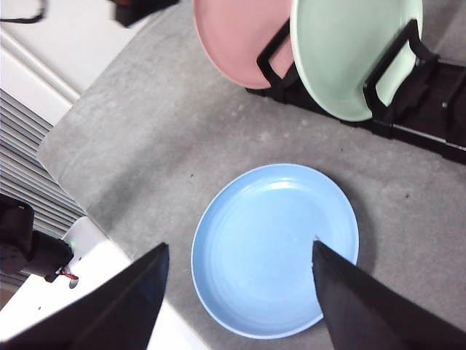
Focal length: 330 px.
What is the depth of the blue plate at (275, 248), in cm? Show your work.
Actual size ≈ 19.8 cm
Opposite edges: (224, 327), (320, 172)
Apparent size = √((320 − 224)² + (327 − 172)²) = 182 px
Depth = focal length × actual size ÷ apparent size = 330 × 19.8 ÷ 182 = 35.9 cm
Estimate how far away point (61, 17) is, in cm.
133.3
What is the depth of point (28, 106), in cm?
137.3
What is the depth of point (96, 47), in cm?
146.6
